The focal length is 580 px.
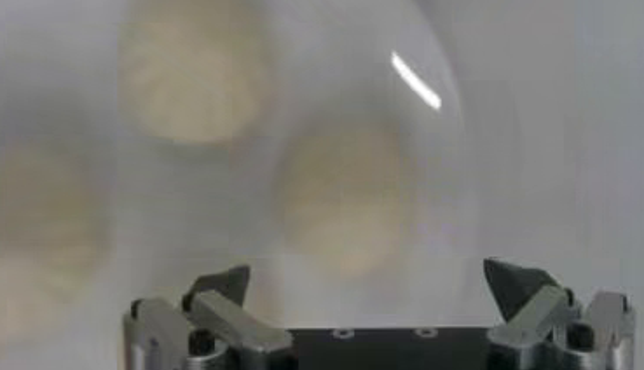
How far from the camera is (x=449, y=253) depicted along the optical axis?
353mm

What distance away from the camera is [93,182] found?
0.28 meters

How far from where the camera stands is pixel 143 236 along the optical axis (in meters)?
0.29

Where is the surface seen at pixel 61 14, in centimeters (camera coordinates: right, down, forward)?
(-12.1, -7.9, 26.5)

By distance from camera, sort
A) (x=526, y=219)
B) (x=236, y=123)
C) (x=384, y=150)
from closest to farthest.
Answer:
1. (x=236, y=123)
2. (x=384, y=150)
3. (x=526, y=219)

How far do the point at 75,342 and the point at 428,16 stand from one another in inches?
10.55

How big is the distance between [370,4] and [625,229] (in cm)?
27.3

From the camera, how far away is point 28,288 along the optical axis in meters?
0.27

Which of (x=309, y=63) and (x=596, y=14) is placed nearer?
(x=309, y=63)

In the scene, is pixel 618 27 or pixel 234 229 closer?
pixel 234 229

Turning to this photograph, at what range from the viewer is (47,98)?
0.27 meters

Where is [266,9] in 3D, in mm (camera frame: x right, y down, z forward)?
(-30, -95, 306)

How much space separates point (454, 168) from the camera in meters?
0.35

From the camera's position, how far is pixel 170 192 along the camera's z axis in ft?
0.96

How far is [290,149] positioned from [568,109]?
21.8 centimetres

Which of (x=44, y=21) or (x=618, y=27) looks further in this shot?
(x=618, y=27)

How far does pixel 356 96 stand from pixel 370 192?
56mm

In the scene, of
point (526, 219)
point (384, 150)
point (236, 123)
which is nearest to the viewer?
point (236, 123)

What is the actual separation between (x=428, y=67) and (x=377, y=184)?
0.07m

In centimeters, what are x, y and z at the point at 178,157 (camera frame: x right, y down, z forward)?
(-7.2, -1.4, 29.4)

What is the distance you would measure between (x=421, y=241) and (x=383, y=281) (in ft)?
0.11

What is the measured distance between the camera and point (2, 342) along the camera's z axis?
0.27m

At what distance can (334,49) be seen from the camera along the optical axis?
0.32 metres
